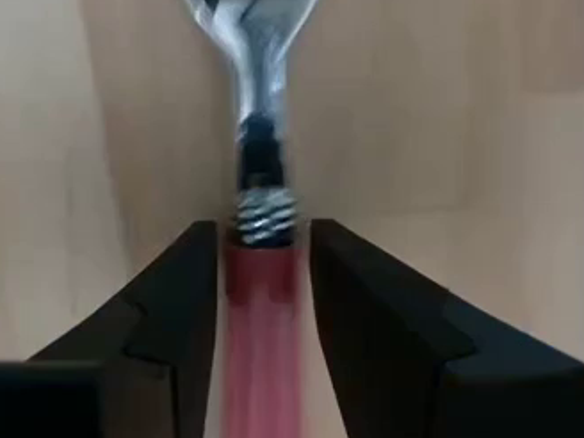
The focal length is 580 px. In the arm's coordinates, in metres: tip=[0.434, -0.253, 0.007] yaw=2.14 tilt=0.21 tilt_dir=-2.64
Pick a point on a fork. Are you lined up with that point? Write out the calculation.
Fork: pixel (259, 86)
Where the gripper would land: (272, 240)
Error right in the picture ≈ -0.004 m
Error up in the picture ≈ 0.030 m
Picture right, in the arm's axes = (cos(yaw), sin(yaw)) = (cos(2.14), sin(2.14)) = (-0.539, 0.842)
Picture up, in the arm's axes = (-sin(yaw), cos(yaw)) = (-0.842, -0.539)
Move = error right · picture right + error up · picture up = -0.004 · (-0.539, 0.842) + 0.030 · (-0.842, -0.539) = (-0.023, -0.020) m
Target = tip + move = (0.434, -0.253) + (-0.023, -0.020) = (0.411, -0.273) m
Distance to move = √((-0.023)² + (-0.020)²) = 0.030 m
Lined up (within 0.02 m)? 0.030 ≥ 0.02, so no
